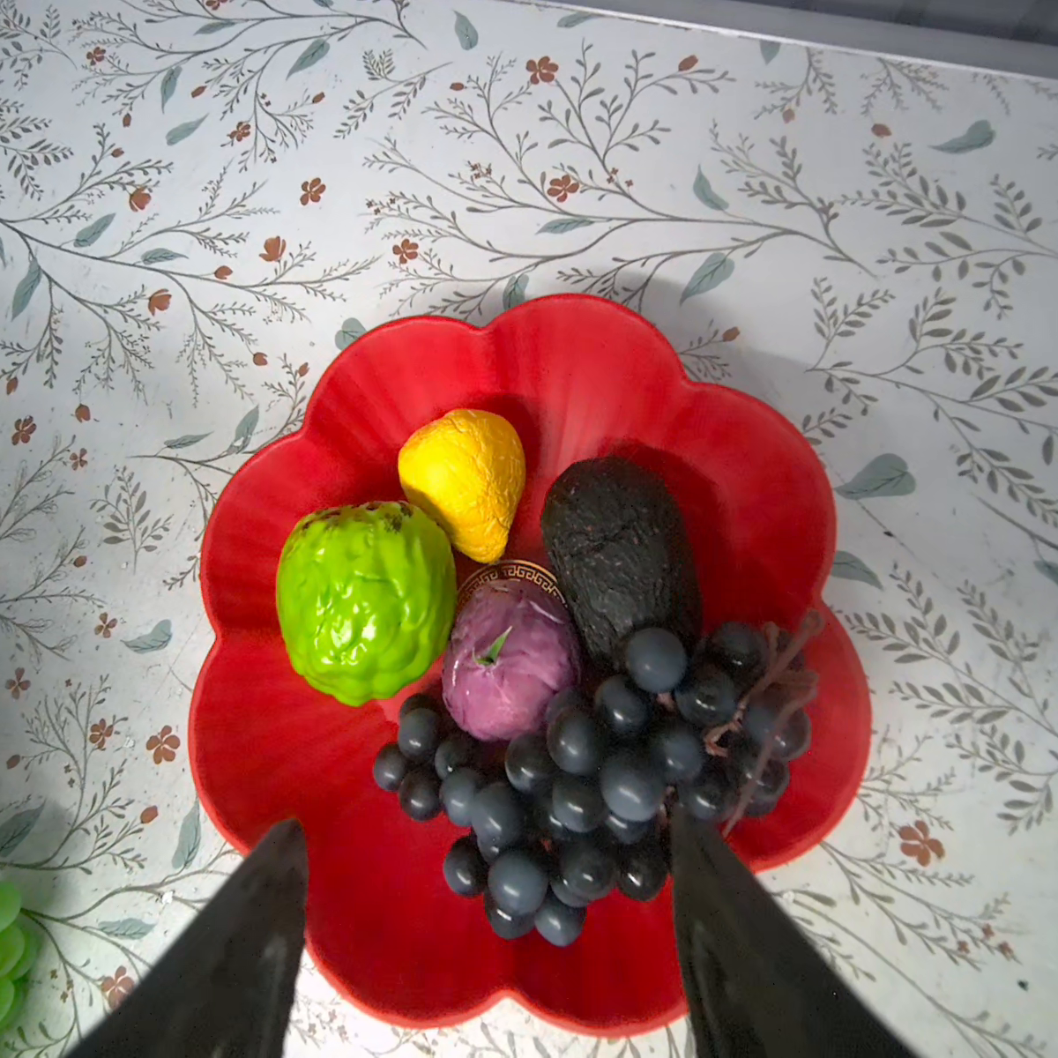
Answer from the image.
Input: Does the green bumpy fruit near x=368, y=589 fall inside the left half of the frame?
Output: yes
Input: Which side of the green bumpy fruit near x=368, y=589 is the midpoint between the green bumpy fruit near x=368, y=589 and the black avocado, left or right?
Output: right
